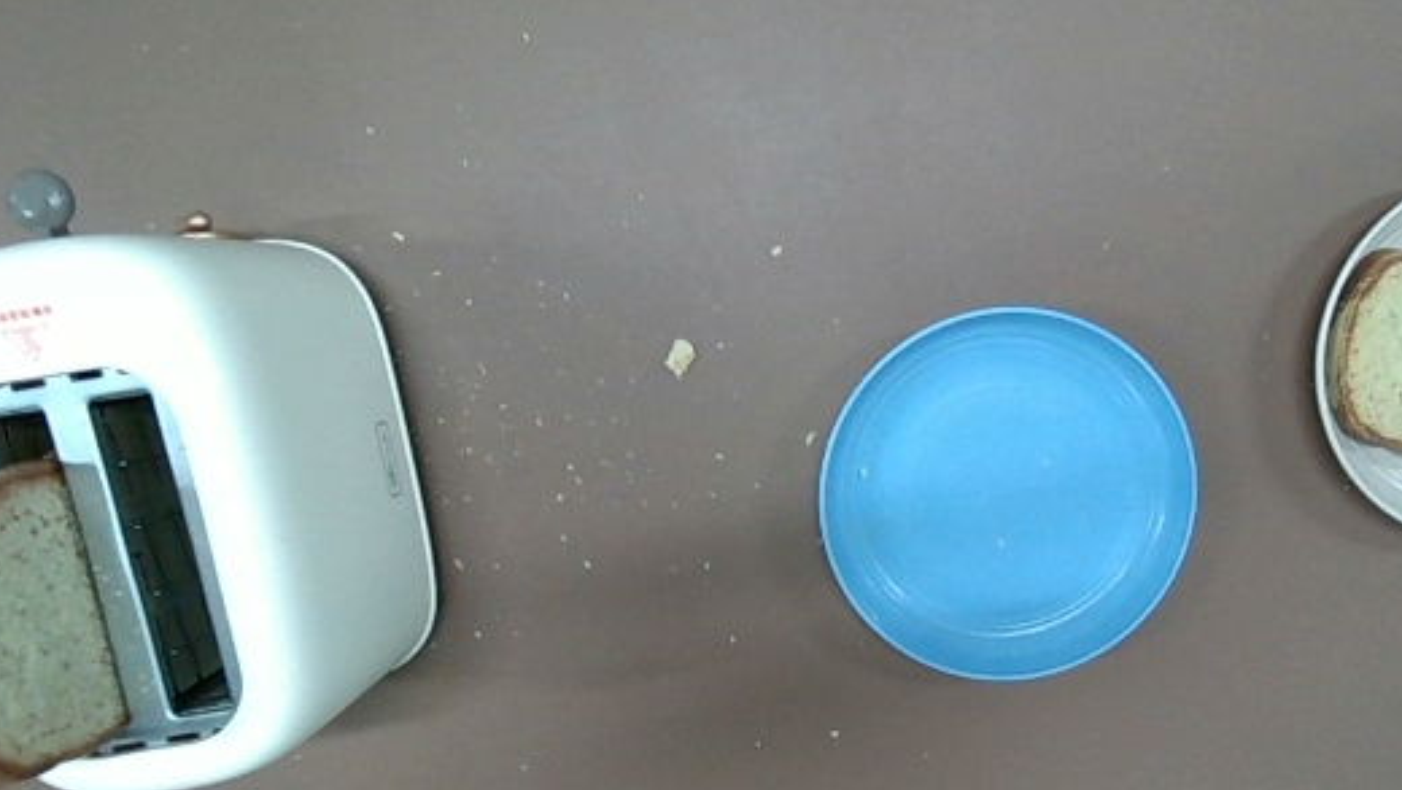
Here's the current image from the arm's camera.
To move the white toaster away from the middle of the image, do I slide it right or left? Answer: left
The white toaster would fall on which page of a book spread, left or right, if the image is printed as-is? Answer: left
